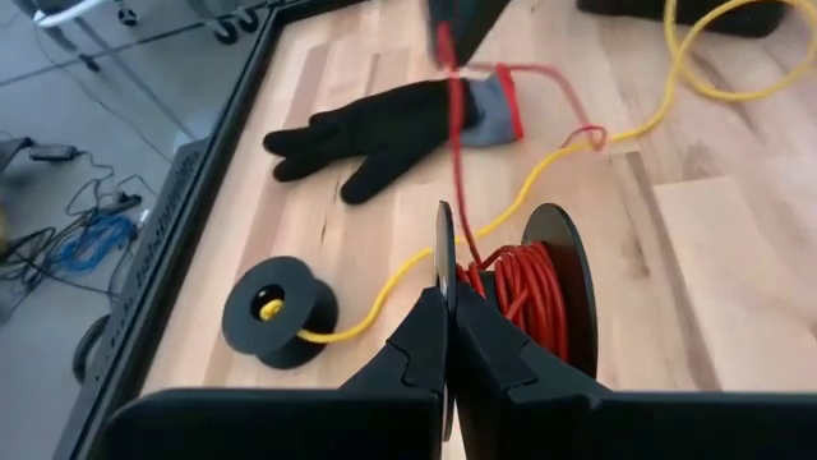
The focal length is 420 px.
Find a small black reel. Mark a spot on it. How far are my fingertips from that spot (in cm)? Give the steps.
Where the fingertips would meet: at (450, 306), depth ≈ 11.0 cm
Small black reel: at (282, 302), depth ≈ 26.2 cm
Forward = object depth − fingertip depth = 26.2 − 11.0 = 15.2 cm
Right of the fingertips ≈ -9.2 cm
Down from the fingertips ≈ 2.4 cm
Straight-line distance = √(forward² + right² + down²) = √(15.2² + (-9.2)² + 2.4²) = 17.9 cm
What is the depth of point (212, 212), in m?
0.382
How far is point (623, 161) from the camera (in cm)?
28.2
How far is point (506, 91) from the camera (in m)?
0.324
